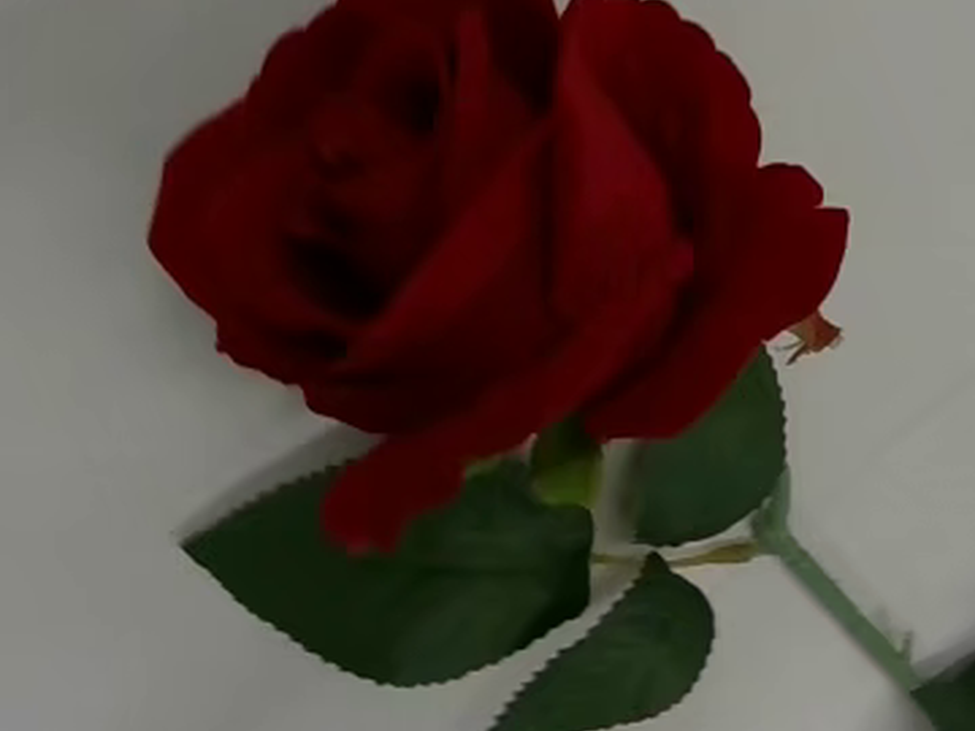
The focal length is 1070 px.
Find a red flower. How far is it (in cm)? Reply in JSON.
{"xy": [445, 209], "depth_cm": 13.0}
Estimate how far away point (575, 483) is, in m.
0.166
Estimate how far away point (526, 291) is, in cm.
13.3
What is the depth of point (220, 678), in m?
0.207
